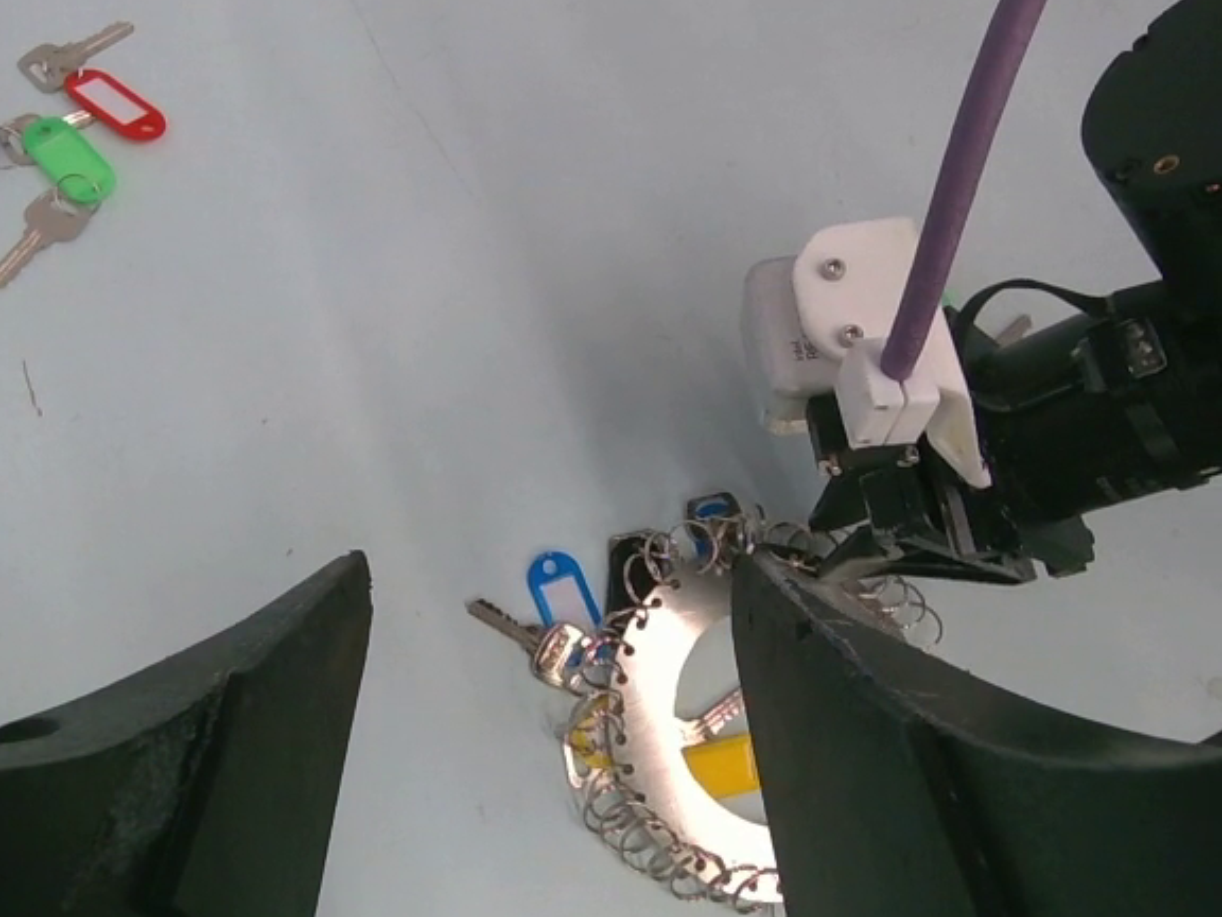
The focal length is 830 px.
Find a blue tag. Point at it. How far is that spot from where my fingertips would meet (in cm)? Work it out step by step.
Where the fingertips would meet: at (548, 580), depth ~ 14.9 cm
Blue tag: at (556, 591), depth ~ 33.8 cm
Forward = object depth - fingertip depth = 33.8 - 14.9 = 18.9 cm
Right of the fingertips ~ 0.1 cm
Down from the fingertips ~ 2.7 cm
Straight-line distance = sqrt(forward**2 + right**2 + down**2) = sqrt(18.9**2 + 0.1**2 + 2.7**2) = 19.1 cm
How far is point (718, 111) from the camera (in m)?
0.426
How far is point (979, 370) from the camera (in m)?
0.251
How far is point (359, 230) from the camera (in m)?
0.372
